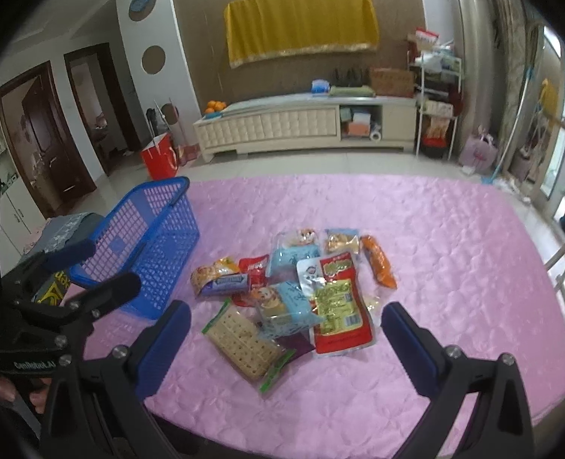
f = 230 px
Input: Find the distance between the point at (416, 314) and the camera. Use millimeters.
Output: 260 millimeters
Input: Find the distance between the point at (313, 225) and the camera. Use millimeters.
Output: 429 millimeters
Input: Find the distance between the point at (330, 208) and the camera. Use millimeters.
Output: 457 millimeters
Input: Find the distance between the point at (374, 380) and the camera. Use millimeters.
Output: 211 millimeters
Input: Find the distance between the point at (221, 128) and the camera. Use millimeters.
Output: 1639 millimeters
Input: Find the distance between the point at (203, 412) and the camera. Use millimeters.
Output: 206 millimeters
